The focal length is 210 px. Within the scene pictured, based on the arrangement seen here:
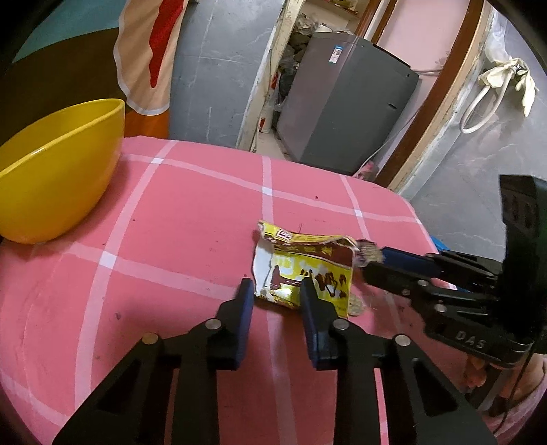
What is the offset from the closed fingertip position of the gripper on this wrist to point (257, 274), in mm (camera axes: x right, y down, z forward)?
(-10, -7, -2)

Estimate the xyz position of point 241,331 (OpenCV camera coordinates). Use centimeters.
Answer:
(-1.3, 4.0, 7.7)

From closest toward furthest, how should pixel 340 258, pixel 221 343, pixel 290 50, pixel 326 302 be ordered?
1. pixel 221 343
2. pixel 326 302
3. pixel 340 258
4. pixel 290 50

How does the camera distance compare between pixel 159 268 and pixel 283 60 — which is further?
pixel 283 60

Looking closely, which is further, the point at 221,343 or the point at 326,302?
the point at 326,302

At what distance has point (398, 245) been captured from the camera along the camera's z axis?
0.666 feet

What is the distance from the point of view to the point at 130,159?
15.0 centimetres

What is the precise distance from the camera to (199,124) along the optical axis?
50.8cm

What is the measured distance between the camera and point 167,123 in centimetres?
33.8

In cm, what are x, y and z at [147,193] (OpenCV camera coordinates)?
(-9.5, -2.8, 13.4)

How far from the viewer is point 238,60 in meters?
0.39

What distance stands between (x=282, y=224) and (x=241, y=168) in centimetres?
7.4

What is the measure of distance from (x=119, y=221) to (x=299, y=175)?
186mm

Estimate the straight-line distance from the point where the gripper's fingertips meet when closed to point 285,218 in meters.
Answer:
0.07

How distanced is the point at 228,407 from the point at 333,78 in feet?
3.57

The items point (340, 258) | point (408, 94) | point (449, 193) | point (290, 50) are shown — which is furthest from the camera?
point (290, 50)

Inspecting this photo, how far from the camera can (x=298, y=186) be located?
0.21 m

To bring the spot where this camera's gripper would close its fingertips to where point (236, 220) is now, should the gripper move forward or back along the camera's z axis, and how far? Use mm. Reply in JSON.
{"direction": "forward", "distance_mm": 24}

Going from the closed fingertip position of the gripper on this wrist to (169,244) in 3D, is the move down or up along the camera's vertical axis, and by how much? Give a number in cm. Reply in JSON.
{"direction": "up", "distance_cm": 2.6}

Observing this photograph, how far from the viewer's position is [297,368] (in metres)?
0.10

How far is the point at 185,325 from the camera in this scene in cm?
9.5

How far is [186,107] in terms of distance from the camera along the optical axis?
459mm

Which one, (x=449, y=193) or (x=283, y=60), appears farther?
(x=283, y=60)

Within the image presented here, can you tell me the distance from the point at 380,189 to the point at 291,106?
114.0cm

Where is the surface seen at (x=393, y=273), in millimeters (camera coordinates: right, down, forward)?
(82, 30, 126)

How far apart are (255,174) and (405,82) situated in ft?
3.82
